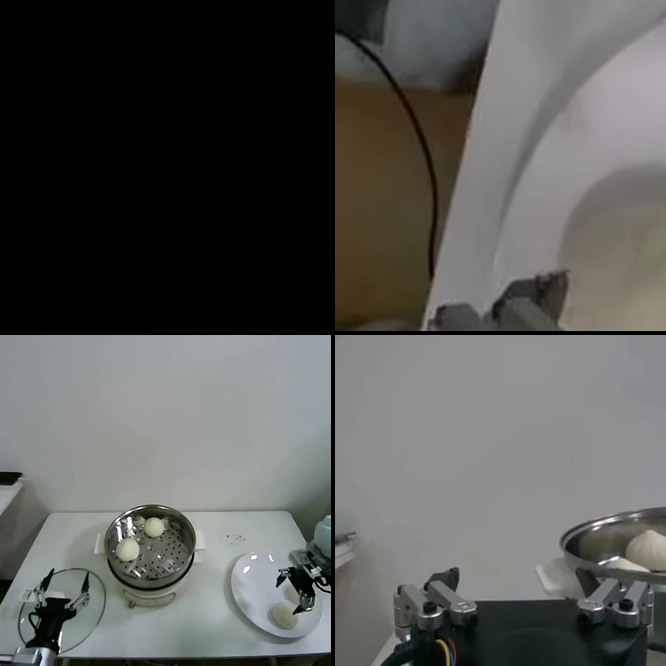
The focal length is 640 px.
<question>How far from the bun near (645,251) is point (381,204)?</question>
<answer>Approx. 91.5 centimeters.</answer>
<question>Which of these two is further from the camera: the bun near (645,251), point (341,218)?</question>
<answer>Point (341,218).</answer>
<question>Between point (616,271) and point (381,204), which is further from where the shot was taken?</question>
<answer>Point (381,204).</answer>
